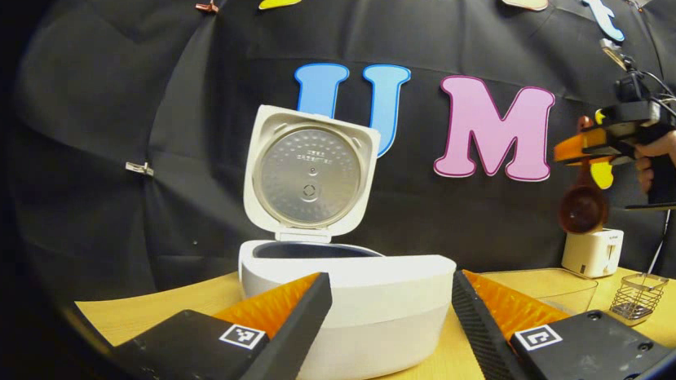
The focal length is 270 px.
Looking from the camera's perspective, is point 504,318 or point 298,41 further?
point 298,41

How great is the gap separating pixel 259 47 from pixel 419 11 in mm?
517

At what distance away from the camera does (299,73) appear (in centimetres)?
67.2

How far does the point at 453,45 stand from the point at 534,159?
0.435 metres

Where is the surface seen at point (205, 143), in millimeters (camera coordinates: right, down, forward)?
(-445, -157, 776)

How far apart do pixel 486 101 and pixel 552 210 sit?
41.6cm

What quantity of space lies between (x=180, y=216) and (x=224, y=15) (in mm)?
831

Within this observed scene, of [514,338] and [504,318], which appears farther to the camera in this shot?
[504,318]

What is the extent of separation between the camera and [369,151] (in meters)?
0.488

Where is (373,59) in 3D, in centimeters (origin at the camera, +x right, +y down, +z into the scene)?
(8.1, -40.2, 62.4)

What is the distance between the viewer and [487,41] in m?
0.538

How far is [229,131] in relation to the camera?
2.497ft

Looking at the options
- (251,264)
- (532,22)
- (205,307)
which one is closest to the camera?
(251,264)

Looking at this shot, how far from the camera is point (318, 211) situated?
49.3 centimetres

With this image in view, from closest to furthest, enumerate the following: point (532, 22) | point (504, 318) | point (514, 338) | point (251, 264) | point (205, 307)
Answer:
point (514, 338) < point (504, 318) < point (251, 264) < point (205, 307) < point (532, 22)

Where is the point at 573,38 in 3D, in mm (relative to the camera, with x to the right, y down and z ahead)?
(687, -512, 409)

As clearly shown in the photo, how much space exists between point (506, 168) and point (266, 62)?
789 millimetres

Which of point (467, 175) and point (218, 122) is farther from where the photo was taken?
point (218, 122)

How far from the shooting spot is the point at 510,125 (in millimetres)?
555

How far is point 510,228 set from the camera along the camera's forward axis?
0.624 m

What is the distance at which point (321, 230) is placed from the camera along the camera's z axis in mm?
500

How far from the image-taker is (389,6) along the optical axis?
0.593 m

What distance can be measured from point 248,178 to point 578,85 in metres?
0.878
